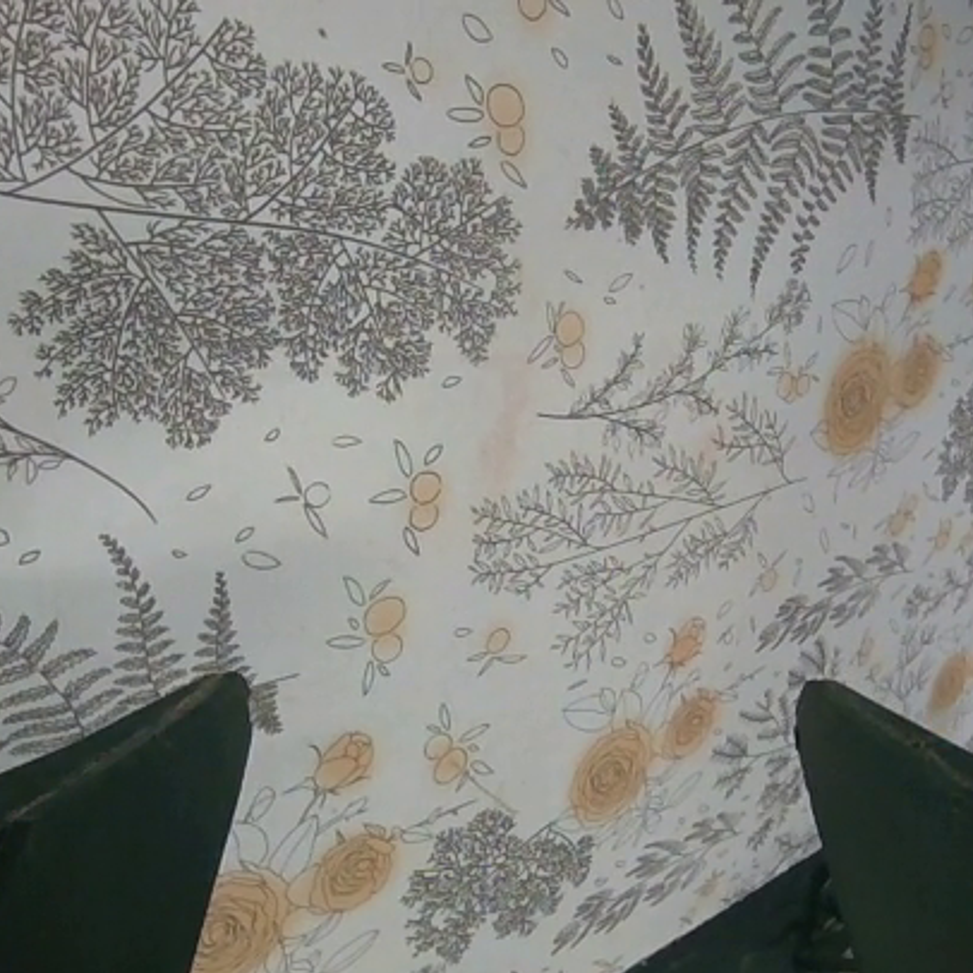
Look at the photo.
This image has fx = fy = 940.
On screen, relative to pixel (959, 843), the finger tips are higher.
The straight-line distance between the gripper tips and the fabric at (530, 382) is 13.3 cm.
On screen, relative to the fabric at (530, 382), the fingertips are lower.
